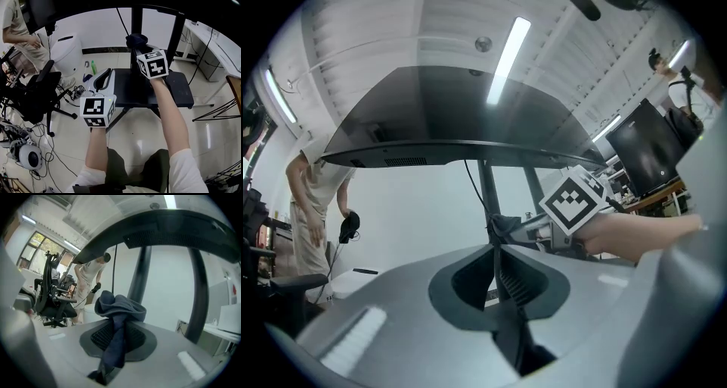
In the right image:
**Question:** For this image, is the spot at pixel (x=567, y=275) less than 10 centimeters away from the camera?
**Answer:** yep

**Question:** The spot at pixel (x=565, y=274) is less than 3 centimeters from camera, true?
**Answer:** nope

